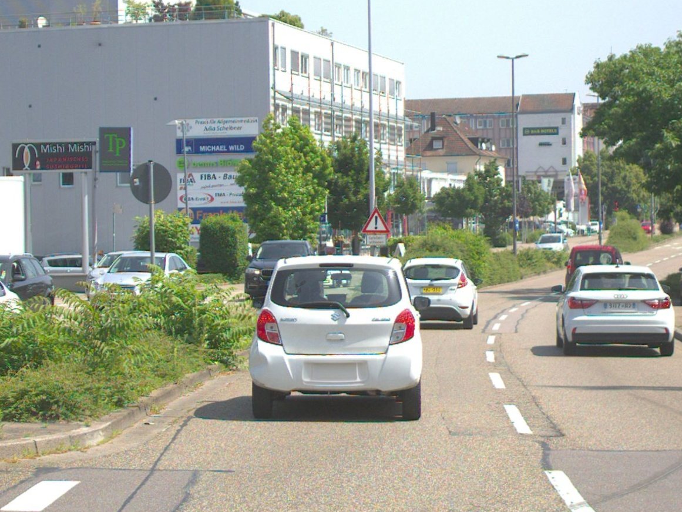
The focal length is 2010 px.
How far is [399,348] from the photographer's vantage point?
1803cm

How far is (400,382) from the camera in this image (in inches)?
707

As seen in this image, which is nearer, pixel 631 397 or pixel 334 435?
pixel 334 435

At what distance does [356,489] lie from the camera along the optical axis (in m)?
13.5

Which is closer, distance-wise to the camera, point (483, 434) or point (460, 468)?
point (460, 468)

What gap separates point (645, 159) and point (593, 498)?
5140 cm

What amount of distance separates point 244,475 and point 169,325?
8176mm

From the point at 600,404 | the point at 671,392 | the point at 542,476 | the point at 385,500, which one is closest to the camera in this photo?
the point at 385,500

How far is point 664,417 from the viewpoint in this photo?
1960cm

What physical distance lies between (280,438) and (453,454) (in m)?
1.82

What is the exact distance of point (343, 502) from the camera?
12.8 m

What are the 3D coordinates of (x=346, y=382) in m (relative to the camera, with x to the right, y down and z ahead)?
(0.05, 1.11, 17.81)

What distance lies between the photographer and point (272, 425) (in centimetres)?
1826

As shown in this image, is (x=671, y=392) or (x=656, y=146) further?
(x=656, y=146)

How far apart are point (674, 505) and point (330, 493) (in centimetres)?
223

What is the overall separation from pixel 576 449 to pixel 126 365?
4.50 m

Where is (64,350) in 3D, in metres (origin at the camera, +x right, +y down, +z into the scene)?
(-2.62, 0.89, 18.98)

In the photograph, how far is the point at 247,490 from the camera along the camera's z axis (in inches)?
523

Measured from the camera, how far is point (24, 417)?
55.0 feet

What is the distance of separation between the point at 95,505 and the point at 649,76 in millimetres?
60886

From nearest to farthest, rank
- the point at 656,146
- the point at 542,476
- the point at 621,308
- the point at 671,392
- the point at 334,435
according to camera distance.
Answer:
the point at 542,476 → the point at 334,435 → the point at 671,392 → the point at 621,308 → the point at 656,146

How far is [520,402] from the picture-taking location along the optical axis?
21.5 m

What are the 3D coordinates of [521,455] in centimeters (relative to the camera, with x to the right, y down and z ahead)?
(143, 156, 1589)
